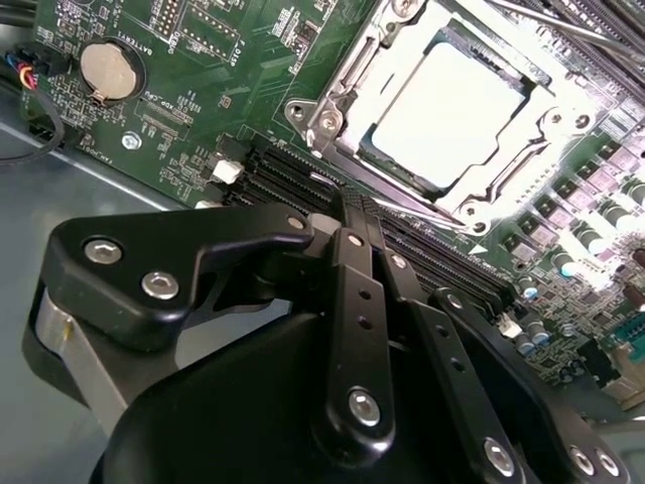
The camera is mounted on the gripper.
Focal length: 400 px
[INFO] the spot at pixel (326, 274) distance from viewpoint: 4.1 inches
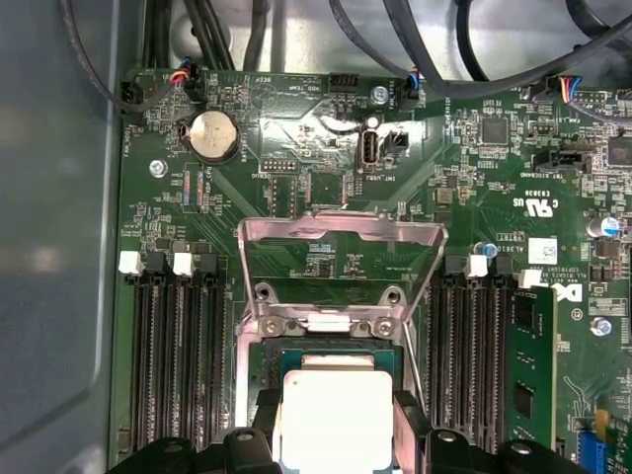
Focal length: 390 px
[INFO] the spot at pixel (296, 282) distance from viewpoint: 6.6 inches
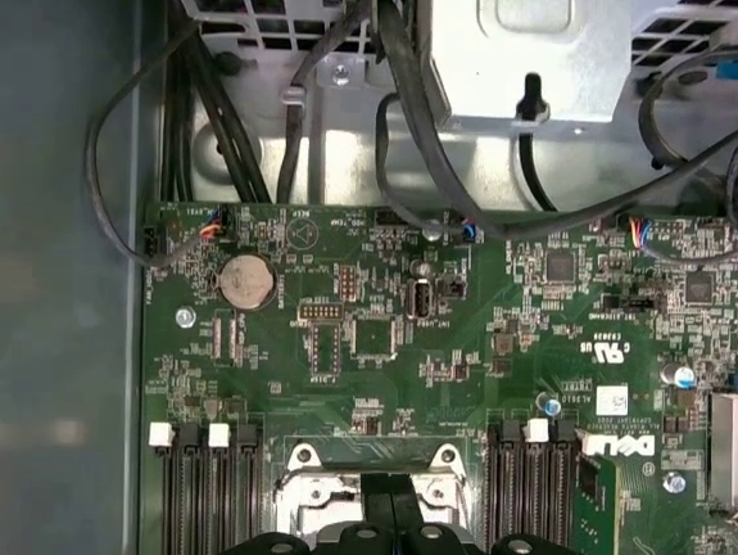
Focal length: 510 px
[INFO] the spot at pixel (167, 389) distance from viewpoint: 7.6 inches
